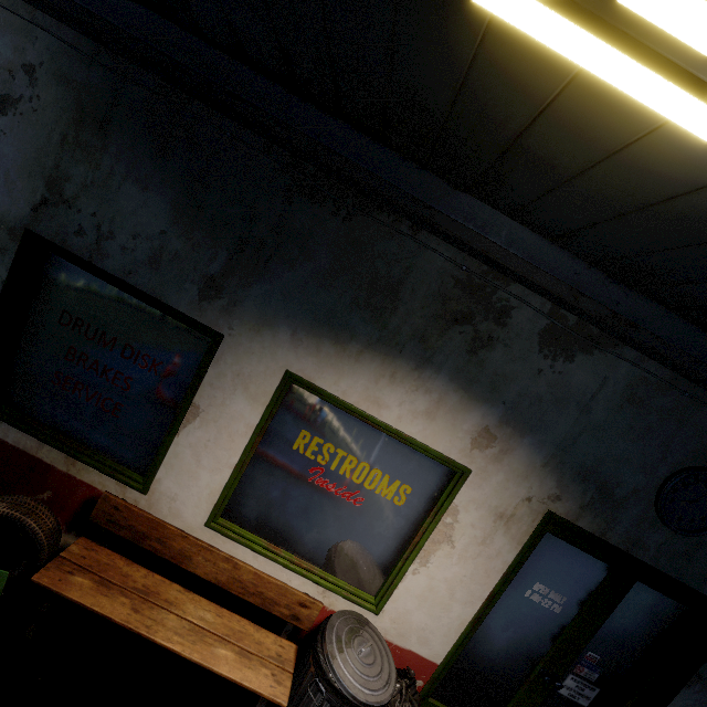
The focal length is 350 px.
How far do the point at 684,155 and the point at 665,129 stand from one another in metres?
0.14

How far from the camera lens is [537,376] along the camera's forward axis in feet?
9.18

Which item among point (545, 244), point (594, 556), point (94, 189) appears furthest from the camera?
point (594, 556)

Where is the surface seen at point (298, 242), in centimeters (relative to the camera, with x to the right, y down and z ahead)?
(-42, -85, 272)

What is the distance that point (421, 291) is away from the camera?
2.74 m

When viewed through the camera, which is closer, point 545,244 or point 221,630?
point 545,244

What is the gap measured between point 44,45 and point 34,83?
0.88 ft

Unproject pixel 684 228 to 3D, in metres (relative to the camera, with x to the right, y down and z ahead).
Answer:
(1.49, -0.56, 1.59)

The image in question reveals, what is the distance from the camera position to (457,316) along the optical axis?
2.75 metres

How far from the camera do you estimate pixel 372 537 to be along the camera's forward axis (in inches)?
123

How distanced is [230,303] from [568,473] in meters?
3.08

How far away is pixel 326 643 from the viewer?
8.71ft

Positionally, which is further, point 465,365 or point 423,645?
point 423,645

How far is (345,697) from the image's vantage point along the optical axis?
2451mm

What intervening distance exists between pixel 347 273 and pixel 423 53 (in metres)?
1.48

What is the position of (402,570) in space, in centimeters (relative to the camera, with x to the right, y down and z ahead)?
(43, 188, 307)

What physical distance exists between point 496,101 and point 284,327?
1961mm

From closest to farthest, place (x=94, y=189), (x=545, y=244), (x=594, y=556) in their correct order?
(x=545, y=244) < (x=94, y=189) < (x=594, y=556)

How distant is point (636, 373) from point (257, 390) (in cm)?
301

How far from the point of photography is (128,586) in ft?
9.17

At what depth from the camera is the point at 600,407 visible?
2816 millimetres

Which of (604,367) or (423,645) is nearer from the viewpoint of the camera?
(604,367)

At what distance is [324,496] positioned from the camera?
308 cm
